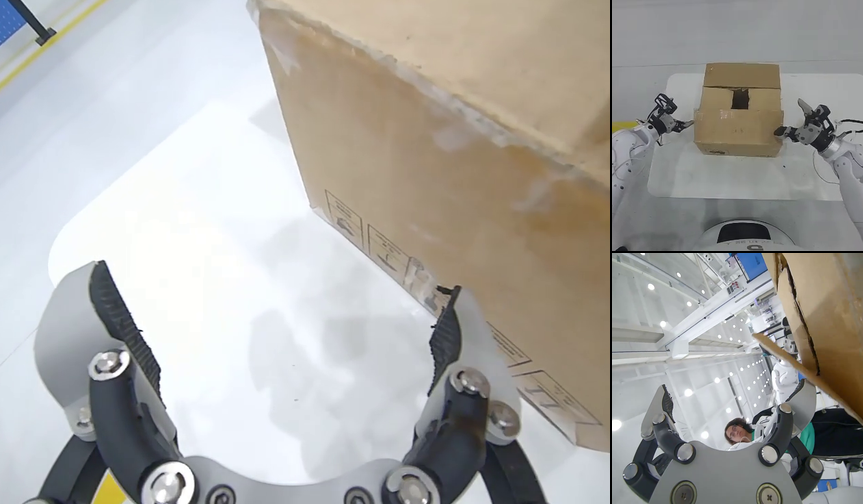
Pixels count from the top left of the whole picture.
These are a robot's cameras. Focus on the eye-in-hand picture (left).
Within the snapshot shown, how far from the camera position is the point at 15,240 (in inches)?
49.67

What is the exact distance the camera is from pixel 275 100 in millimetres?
342

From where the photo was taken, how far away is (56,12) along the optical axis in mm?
1893

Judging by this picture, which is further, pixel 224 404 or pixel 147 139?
pixel 147 139

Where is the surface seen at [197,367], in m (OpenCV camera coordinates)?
(-0.080, 0.086, 0.236)

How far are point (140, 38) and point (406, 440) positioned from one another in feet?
6.949

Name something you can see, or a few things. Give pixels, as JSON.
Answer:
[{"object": "box", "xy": [510, 145]}]

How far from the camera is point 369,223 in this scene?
7.86 inches

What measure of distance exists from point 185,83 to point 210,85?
129 mm

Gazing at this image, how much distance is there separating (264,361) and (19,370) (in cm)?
126.7

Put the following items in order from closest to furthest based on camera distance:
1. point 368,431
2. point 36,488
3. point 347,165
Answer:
point 347,165, point 368,431, point 36,488

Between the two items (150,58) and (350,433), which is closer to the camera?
(350,433)

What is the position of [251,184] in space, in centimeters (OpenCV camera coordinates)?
(-4.9, -6.2, 30.2)

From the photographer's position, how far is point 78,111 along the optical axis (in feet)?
4.983

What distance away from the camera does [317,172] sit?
20.7 cm

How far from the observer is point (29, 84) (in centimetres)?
172.4

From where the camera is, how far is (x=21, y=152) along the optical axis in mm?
1490

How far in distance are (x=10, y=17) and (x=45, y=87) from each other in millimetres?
578
